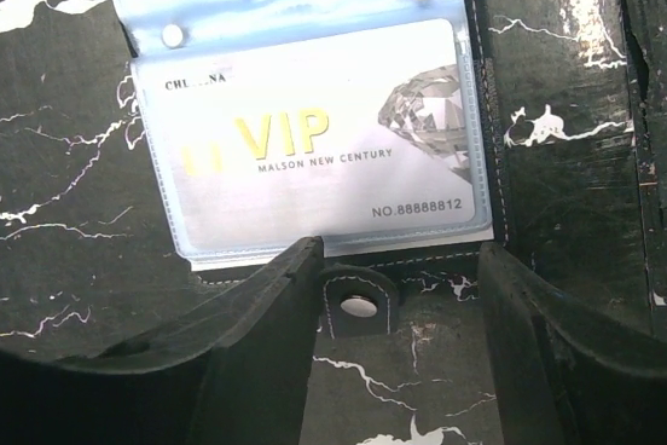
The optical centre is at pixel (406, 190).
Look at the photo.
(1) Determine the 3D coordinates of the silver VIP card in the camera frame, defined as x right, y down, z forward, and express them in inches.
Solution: (-1.0, -0.6, 5.6)
